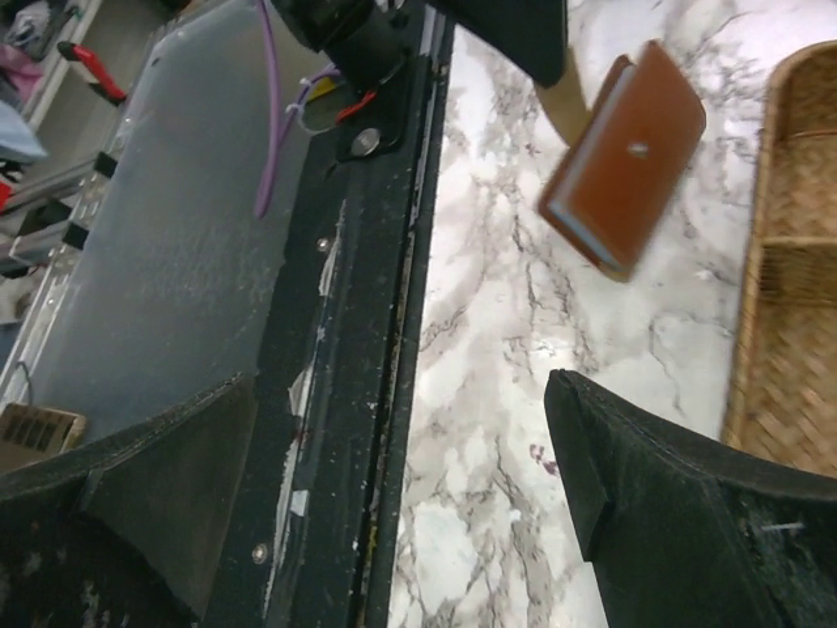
> Is the card holder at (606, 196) on the gripper's right or left side?
right
> What's the camera's distance to the card holder (centimeters)? Leave out the unit.
25.5
